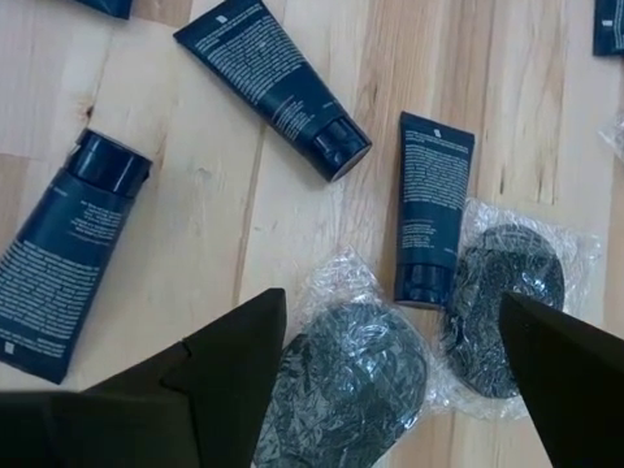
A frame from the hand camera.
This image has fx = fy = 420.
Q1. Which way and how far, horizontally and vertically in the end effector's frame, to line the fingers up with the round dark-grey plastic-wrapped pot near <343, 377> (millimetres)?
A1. Left: 16 millimetres / down: 78 millimetres.

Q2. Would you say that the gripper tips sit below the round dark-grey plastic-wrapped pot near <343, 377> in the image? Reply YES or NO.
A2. NO.

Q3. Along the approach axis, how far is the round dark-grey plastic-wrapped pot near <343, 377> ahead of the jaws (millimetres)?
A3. Roughly 70 millimetres.

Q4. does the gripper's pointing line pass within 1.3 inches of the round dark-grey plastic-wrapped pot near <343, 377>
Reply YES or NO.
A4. NO.

